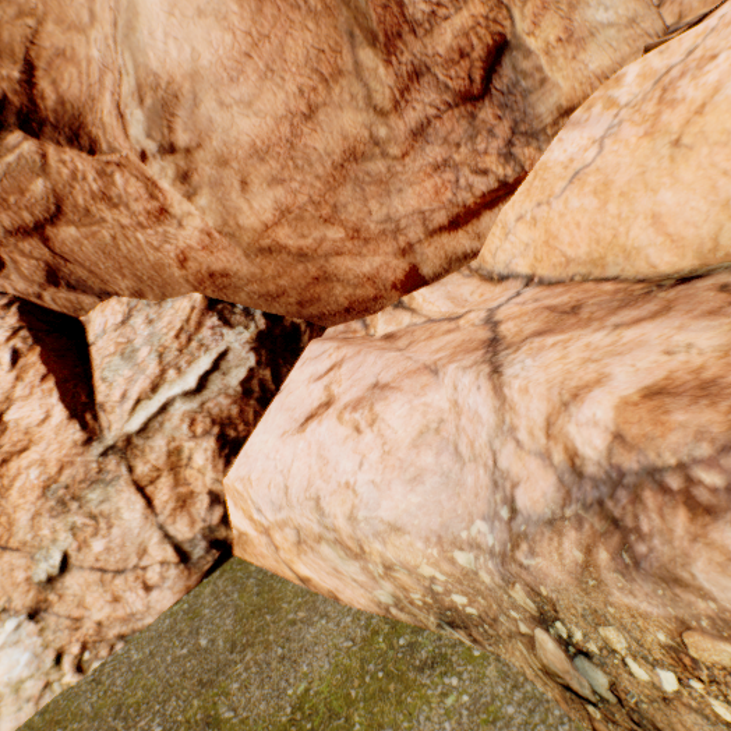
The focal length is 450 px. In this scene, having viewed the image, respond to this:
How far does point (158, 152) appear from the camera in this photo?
612 cm

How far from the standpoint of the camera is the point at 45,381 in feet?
22.6

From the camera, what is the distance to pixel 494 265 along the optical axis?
715 centimetres

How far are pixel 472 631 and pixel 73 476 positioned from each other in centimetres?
576

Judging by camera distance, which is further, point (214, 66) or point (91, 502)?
point (91, 502)

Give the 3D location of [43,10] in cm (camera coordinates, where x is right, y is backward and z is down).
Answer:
(-398, -596, -439)

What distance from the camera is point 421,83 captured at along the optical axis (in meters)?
5.87

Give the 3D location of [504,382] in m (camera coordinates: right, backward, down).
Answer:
(1.28, -4.03, 0.17)

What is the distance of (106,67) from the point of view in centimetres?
594

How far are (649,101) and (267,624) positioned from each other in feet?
26.5

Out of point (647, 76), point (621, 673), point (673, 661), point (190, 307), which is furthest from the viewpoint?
point (190, 307)

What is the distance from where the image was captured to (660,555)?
7.37 feet

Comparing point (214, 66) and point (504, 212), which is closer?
point (214, 66)

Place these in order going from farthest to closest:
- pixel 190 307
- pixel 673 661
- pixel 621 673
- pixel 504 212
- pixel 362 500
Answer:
1. pixel 190 307
2. pixel 504 212
3. pixel 362 500
4. pixel 621 673
5. pixel 673 661

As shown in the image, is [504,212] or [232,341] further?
[232,341]

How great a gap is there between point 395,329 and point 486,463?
12.7 feet

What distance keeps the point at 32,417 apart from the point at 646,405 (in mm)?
7692

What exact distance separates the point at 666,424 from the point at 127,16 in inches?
278

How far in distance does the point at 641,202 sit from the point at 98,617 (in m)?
8.89

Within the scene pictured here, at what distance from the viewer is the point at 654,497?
2.36 meters

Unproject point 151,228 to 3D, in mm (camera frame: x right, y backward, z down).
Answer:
(-3051, -6648, -1951)

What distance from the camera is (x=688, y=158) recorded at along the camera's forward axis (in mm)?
4567

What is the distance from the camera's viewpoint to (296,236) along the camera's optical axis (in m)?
6.79
